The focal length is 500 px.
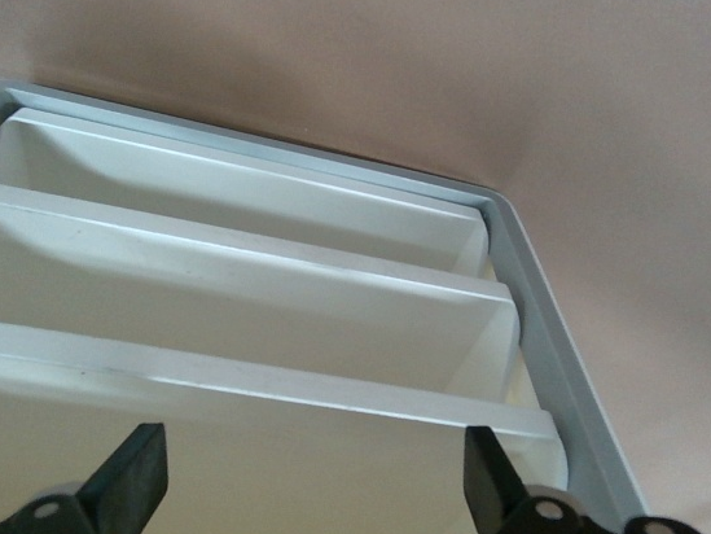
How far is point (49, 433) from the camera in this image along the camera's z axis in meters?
0.179

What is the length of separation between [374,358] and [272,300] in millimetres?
64

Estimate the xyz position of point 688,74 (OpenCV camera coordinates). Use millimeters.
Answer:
(166, -96, 250)

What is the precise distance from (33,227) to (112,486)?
0.131 m

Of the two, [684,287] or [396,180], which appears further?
[684,287]

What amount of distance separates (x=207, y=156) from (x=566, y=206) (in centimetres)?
21.0

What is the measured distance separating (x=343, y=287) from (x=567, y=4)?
0.544 feet

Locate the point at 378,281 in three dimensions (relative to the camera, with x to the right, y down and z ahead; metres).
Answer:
(0.010, 0.007, 0.221)

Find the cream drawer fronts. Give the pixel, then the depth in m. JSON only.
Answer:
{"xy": [229, 283], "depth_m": 0.223}

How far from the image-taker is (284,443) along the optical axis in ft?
0.601

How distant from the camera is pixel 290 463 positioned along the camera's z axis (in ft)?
0.634

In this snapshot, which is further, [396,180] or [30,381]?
[396,180]

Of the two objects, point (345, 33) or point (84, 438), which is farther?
point (345, 33)

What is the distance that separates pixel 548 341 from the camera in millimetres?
208

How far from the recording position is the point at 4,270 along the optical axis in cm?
21.4

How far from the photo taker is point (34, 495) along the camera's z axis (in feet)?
0.684

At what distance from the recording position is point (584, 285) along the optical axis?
1.139 ft

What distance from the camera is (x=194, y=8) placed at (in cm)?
23.3
